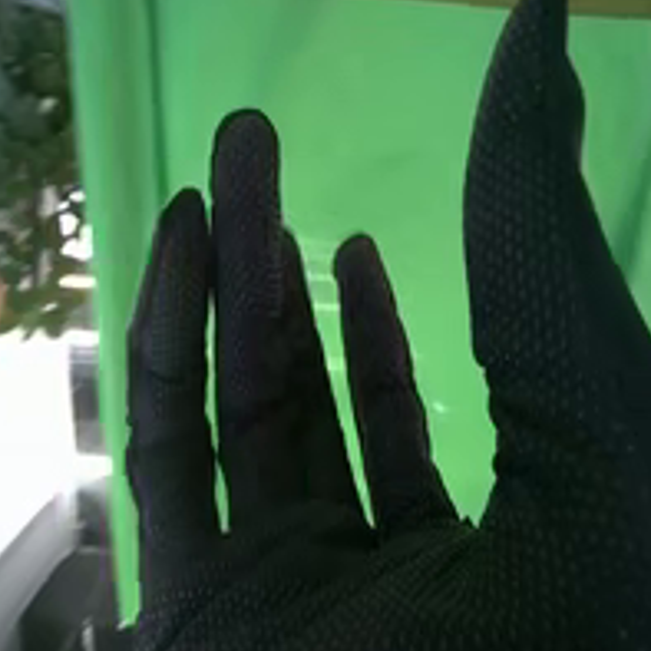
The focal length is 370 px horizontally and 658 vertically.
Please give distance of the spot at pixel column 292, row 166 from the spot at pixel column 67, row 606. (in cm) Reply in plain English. My estimate is 315.5 cm.
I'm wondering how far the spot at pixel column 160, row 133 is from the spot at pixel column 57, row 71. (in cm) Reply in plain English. Close to 180.3 cm.
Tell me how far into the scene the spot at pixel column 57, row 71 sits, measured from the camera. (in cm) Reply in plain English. It's 229.6 cm away.
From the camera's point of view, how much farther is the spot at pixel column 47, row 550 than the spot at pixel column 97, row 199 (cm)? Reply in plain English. Depth difference is 190.2 cm.
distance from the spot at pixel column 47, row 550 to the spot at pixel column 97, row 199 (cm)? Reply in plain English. Close to 278.4 cm.
